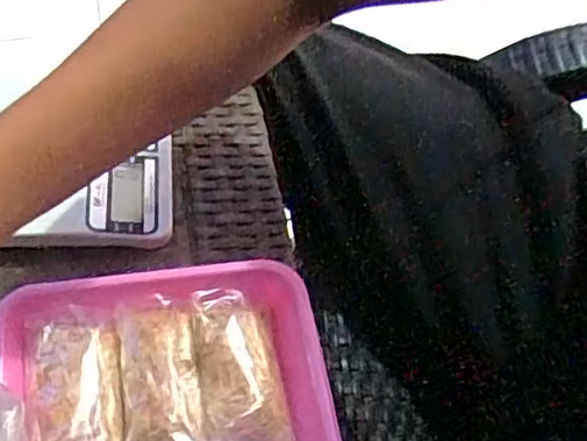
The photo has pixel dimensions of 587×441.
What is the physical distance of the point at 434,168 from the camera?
57.1 centimetres

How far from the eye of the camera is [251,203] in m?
0.457

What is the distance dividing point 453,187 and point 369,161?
70 millimetres

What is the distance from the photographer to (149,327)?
1.211ft

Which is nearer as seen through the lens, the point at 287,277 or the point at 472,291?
the point at 287,277

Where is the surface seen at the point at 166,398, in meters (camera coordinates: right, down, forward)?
(-0.066, 0.093, 0.344)

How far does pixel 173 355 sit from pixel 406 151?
28.7 centimetres

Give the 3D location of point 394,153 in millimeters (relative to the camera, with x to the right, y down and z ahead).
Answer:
(76, -50, 567)

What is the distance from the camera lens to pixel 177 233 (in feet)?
1.419

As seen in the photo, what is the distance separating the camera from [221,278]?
38.7 cm

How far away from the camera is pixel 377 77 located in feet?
1.807

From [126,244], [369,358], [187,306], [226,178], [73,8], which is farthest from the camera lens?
[73,8]

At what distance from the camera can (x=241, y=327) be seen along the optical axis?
0.371 metres

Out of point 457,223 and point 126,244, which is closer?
point 126,244

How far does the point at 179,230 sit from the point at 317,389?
0.440 feet

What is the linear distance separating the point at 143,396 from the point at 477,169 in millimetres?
340

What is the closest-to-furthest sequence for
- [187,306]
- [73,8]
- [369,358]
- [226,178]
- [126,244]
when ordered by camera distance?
1. [187,306]
2. [126,244]
3. [226,178]
4. [369,358]
5. [73,8]

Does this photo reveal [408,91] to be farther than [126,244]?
Yes

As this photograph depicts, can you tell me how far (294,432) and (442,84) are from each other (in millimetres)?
314

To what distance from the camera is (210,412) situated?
35.4cm

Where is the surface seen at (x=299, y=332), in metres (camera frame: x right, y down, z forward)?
(0.003, 0.064, 0.388)

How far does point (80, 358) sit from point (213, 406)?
7.6cm

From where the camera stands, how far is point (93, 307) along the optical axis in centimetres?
37.2
